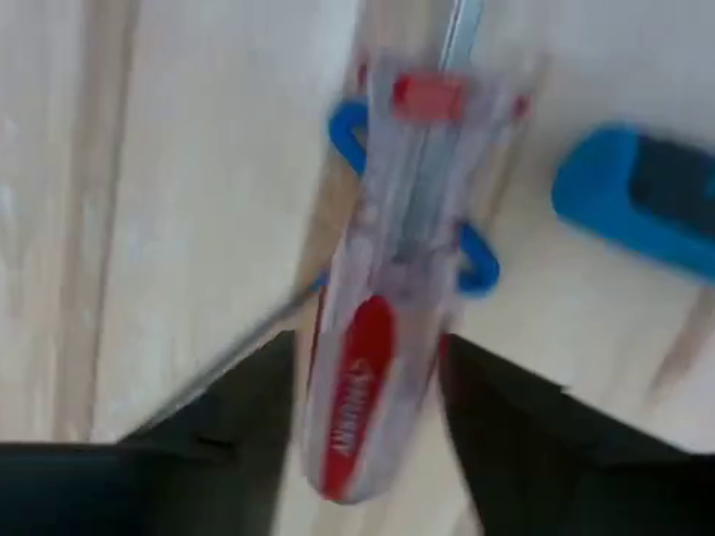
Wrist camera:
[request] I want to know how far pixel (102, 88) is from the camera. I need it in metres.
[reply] 0.156
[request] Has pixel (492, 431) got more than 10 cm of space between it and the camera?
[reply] No.
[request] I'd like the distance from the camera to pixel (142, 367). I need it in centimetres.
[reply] 19.0
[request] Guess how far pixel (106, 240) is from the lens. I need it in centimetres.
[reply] 17.3
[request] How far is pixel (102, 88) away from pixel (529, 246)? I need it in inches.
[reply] 6.1
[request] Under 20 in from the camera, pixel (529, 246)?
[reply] Yes.
